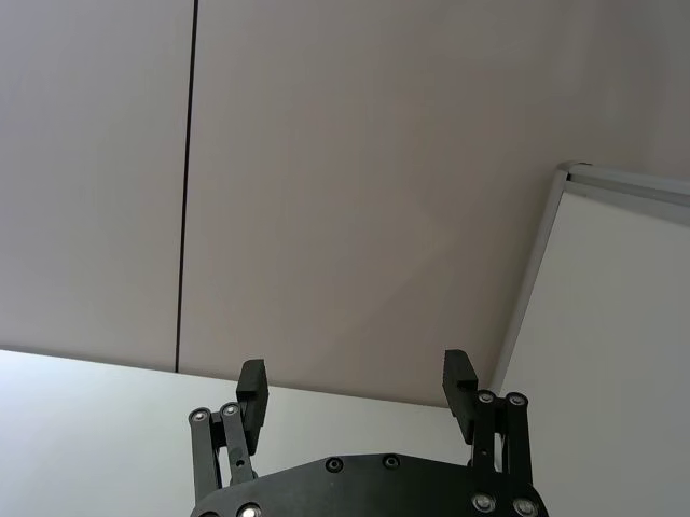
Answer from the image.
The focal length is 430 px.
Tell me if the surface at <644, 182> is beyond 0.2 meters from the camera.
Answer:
Yes.
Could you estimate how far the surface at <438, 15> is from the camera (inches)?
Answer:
Roughly 17.2 inches.
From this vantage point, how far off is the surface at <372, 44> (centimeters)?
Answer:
Roughly 44.9 centimeters.
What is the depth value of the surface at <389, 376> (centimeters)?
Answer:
Roughly 57.8 centimeters.
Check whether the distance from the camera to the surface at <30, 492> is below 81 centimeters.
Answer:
Yes.
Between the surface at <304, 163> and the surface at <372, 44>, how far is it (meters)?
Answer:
Roughly 0.146 meters.
